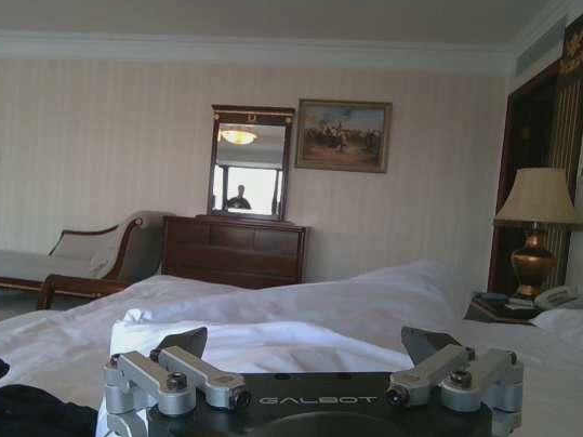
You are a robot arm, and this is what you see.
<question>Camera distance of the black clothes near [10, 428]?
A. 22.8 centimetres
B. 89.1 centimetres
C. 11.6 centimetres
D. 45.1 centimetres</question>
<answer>D</answer>
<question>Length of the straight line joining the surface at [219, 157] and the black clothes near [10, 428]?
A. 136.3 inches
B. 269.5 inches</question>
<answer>A</answer>
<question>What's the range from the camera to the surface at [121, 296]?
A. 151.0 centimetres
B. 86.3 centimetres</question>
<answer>A</answer>
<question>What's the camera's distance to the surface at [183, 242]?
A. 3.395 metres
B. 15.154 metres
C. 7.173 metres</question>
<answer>A</answer>
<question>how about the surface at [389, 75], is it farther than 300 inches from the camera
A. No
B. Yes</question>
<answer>A</answer>
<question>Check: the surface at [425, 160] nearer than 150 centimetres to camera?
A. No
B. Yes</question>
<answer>A</answer>
